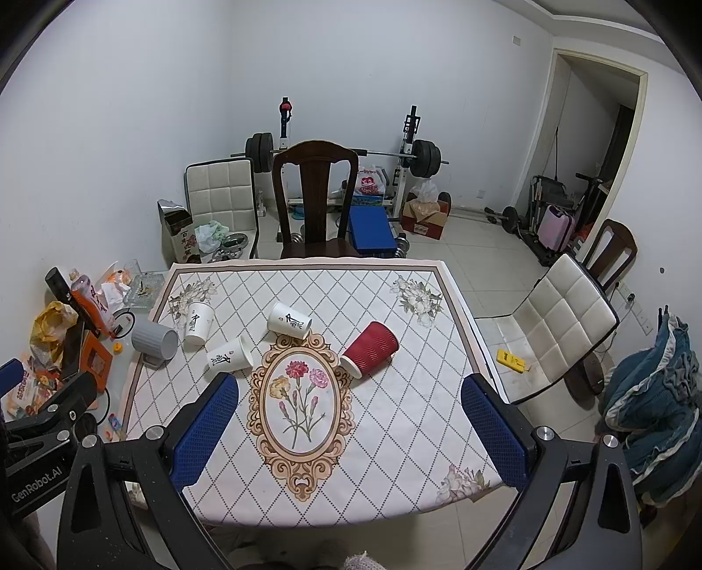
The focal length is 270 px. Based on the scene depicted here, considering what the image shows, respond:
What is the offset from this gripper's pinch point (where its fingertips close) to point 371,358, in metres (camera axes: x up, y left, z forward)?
(-0.089, -0.044, 0.417)

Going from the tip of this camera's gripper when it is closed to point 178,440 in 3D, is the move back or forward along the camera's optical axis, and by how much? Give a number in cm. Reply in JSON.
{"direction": "back", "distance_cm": 6.5}

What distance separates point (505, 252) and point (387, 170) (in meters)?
1.400

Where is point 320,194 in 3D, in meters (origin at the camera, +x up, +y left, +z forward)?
(0.516, 0.144, 1.289)

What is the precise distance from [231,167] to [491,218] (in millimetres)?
2768

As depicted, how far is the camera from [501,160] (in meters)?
2.300

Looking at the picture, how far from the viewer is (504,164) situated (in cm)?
233.1

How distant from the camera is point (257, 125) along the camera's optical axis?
6.091 ft

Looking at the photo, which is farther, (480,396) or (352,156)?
(352,156)

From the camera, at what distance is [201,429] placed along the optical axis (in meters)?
0.077

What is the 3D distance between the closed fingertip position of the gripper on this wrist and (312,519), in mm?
430

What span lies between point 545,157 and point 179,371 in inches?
141.90

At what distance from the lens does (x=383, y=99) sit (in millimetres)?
1826

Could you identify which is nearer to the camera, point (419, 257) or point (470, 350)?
point (470, 350)

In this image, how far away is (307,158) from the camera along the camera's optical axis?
1171 mm

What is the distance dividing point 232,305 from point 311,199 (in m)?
0.814

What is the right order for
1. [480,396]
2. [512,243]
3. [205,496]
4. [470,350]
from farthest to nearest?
[512,243] > [470,350] > [205,496] > [480,396]

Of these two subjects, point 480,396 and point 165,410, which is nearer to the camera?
point 480,396

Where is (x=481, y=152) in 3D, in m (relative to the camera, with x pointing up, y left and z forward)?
(1.482, -1.347, 2.231)

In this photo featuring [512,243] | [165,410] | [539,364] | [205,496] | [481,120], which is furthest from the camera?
[512,243]

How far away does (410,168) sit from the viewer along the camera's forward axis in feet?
6.735

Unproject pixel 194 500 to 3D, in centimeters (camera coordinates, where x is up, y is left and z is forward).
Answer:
(-38.6, 29.5, 34.0)

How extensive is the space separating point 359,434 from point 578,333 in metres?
0.944

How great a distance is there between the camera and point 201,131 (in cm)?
129.7

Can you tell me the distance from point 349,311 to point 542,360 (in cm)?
91.4

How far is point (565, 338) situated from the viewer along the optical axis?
836 millimetres

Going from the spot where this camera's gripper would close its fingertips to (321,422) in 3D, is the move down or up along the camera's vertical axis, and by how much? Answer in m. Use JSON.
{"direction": "down", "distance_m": 0.214}
